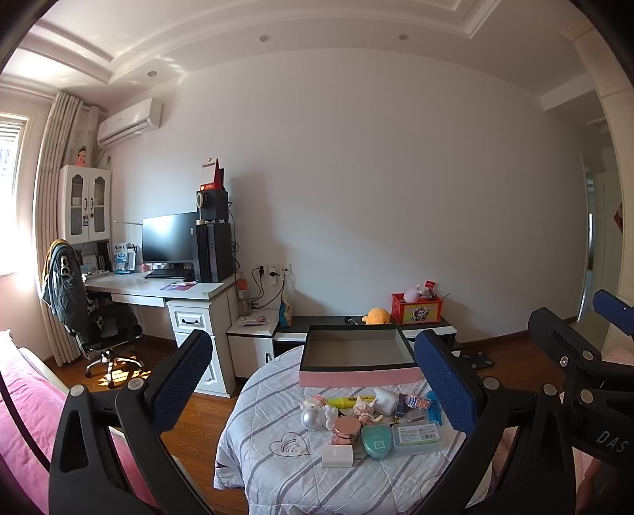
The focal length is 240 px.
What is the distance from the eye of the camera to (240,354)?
145.1 centimetres

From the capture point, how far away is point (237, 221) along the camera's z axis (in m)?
1.73

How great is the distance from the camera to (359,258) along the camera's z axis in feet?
5.61

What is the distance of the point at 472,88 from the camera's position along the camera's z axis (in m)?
1.43

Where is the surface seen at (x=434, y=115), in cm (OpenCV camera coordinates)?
(99.0, -116.0, 152.2)

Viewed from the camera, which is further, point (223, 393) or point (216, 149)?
point (216, 149)

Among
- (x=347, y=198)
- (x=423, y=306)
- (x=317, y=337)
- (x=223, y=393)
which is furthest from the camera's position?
(x=347, y=198)

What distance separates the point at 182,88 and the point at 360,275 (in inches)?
90.22

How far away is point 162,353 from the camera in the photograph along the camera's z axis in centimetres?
177.1

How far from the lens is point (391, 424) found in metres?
0.37

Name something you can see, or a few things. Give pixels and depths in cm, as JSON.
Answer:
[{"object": "white desk", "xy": [166, 288], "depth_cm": 130.4}, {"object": "monitor", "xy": [169, 237], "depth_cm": 161.0}]

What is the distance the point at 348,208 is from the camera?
166.9cm

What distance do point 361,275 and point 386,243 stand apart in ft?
0.98

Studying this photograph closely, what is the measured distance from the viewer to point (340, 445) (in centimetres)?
31.9

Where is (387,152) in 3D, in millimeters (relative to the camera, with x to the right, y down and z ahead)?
(560, -787, 1599)

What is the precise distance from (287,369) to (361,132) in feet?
5.36

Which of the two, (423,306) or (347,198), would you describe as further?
(347,198)

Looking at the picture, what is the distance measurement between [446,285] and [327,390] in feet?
5.14
